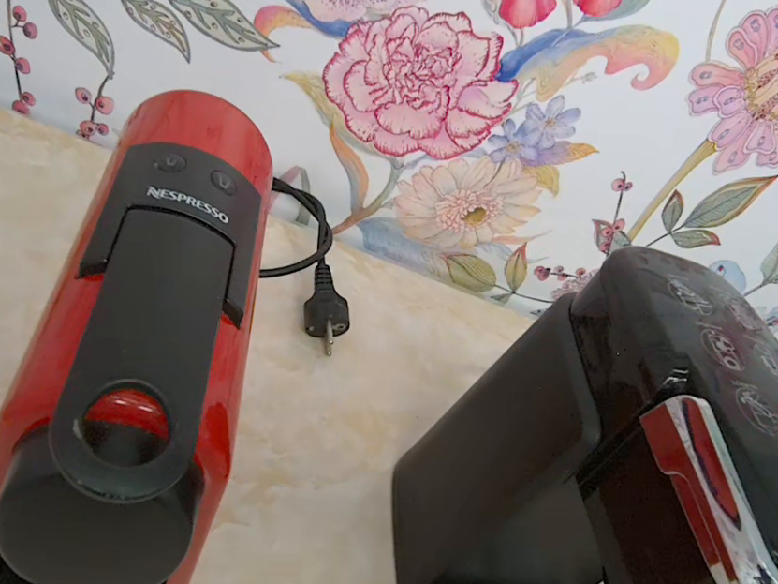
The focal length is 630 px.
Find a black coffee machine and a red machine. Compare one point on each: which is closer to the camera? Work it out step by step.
Black coffee machine: pixel (638, 476), depth: about 27.9 cm
Red machine: pixel (113, 433), depth: about 19.0 cm
Compare the depths: 19.0 < 27.9
Answer: red machine
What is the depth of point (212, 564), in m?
0.372
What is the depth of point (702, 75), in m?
0.523
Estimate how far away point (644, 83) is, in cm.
52.9
